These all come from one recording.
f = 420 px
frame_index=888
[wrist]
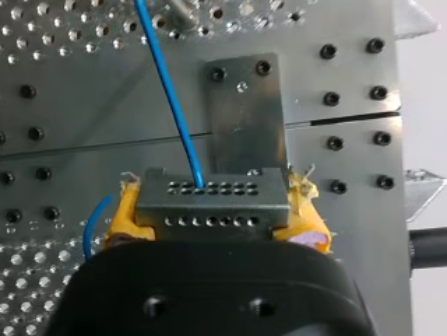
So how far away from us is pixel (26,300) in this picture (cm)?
Approximately 33.0 cm
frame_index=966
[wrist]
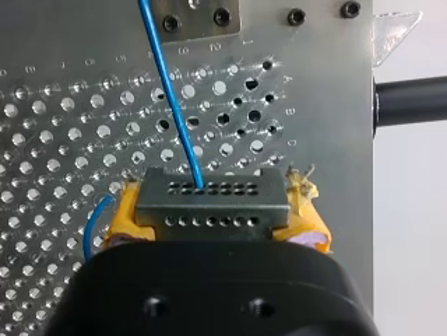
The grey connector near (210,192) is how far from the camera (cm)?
Approximately 12.4 cm
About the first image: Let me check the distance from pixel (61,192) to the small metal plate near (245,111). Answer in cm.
Approximately 15.0 cm
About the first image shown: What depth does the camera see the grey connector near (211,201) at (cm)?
Approximately 11.9 cm
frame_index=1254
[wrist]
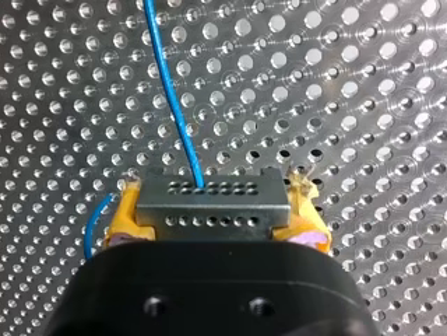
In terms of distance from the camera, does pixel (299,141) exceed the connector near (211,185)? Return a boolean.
True
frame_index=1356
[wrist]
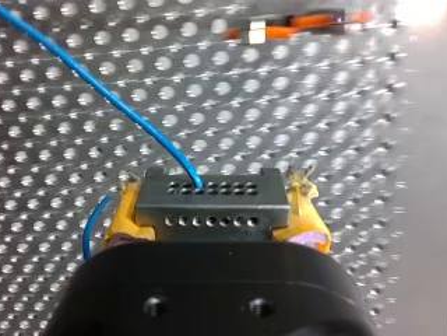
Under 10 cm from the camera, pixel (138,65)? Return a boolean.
False
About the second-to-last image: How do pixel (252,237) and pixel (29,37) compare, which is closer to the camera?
Pixel (252,237)
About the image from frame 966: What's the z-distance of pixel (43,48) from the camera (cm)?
Approximately 26.4 cm
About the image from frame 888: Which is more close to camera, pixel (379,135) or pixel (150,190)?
Pixel (150,190)
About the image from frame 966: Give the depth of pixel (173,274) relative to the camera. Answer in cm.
Approximately 8.0 cm
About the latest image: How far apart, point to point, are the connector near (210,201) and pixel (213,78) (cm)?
Approximately 18.7 cm
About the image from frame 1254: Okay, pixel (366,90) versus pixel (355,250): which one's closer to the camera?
Pixel (366,90)
